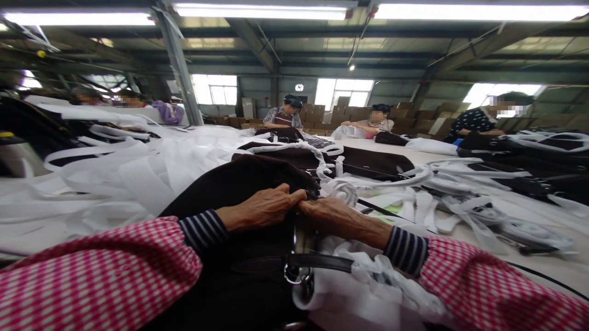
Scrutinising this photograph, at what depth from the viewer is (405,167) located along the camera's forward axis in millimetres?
557

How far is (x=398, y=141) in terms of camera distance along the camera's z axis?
129.4 cm

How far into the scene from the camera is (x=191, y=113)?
49.62 inches

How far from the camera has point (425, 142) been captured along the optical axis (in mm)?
1214

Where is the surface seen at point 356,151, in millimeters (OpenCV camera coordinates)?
(282, -76, 666)

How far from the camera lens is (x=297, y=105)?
60.47 inches

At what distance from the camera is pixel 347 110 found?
4725mm

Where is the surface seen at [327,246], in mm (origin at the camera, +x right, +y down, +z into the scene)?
(56, 193, 254)

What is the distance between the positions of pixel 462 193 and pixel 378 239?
0.39 metres

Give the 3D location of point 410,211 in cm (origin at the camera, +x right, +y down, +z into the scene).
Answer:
(29.4, 15.9, 36.7)

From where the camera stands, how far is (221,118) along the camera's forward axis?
642.1 centimetres

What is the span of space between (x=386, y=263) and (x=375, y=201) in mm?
304

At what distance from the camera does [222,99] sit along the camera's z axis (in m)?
6.54

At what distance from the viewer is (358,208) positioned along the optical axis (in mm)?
375
